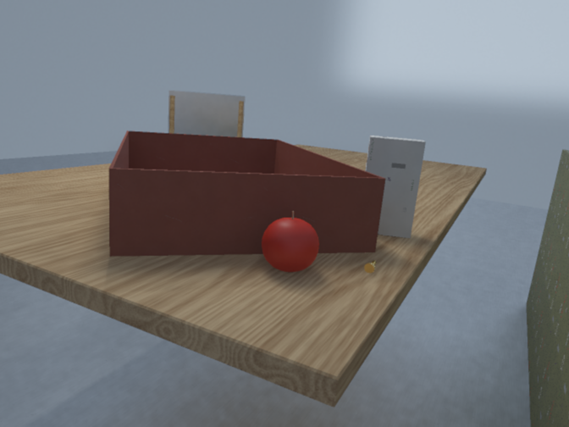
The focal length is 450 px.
Measured point to point, the point at (293,169) and the box at (399,180) are 0.36 metres apart.
The box at (399,180) is at a depth of 0.80 metres.
The distance between the lens and the point at (293,169) is 1.10 metres.
The z-distance from the camera to the point at (278,162) is 1.23 metres.
The z-distance from the camera to the point at (98,232) is 0.69 metres.
The range from the camera to the point at (146,142) is 1.14 metres.
Between the point at (200,125) and the point at (146,346), the one closer to the camera is the point at (146,346).
